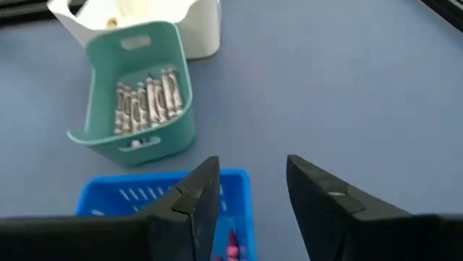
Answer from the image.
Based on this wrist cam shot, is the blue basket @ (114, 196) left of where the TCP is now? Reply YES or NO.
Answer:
YES
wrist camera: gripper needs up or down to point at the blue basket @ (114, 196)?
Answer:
Down
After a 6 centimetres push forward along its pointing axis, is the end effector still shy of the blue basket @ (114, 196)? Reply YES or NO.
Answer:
NO
